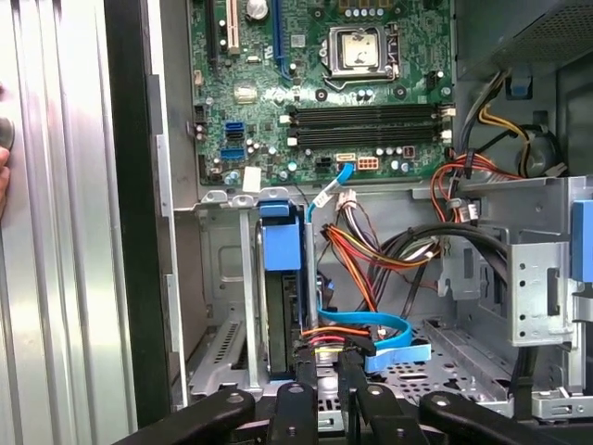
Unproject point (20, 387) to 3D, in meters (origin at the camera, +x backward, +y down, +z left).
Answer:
(-0.384, 0.169, 0.292)

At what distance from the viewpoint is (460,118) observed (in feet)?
1.190

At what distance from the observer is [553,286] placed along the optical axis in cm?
21.6

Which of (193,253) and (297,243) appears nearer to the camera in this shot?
(297,243)

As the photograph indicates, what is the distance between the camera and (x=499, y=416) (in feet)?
0.322

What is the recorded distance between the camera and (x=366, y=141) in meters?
0.351

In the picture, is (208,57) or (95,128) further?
(95,128)

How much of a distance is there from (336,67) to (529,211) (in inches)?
8.28

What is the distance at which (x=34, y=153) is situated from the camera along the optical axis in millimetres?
371

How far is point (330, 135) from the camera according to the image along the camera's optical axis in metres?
0.351

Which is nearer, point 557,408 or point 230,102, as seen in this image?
point 557,408

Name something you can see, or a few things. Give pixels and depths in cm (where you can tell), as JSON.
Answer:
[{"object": "motherboard", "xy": [323, 94], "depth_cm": 35.2}, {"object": "flat blue data cable", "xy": [402, 334]}, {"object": "disk", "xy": [282, 305], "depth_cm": 22.5}, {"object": "drive cage", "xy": [227, 279], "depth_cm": 37.8}]

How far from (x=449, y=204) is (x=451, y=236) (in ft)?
0.108

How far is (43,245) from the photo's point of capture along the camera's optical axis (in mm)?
376

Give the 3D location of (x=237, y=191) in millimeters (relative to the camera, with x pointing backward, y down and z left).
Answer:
(-363, -35, 58)

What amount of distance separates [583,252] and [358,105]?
224 mm

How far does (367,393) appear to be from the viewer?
113mm

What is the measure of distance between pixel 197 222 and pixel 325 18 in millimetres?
233
